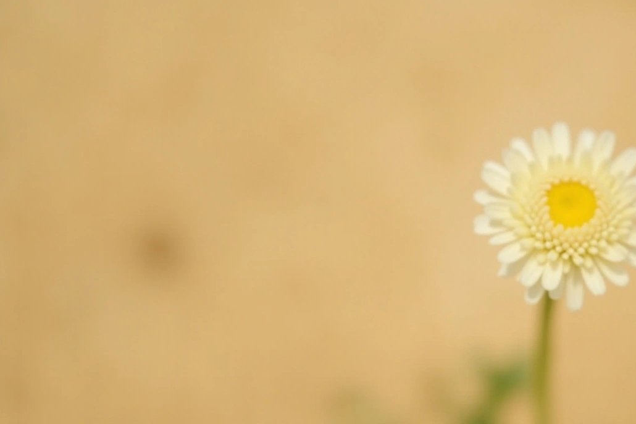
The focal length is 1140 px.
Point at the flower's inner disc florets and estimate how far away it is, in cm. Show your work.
Position in the image: (570, 203)
Edge pixels: (546, 198), (595, 209)
Size in the image = √((595 − 546)² + (209 − 198)²) = 50 px
Actual size ≈ 1.1 cm
Distance from the camera = focal length × actual size / size in the image = 1140 × 1.1 / 50 = 25.1 cm
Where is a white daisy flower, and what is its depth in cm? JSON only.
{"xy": [567, 213], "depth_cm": 24.5}
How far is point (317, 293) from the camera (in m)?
0.341
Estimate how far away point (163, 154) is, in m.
0.359
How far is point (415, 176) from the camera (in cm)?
35.2
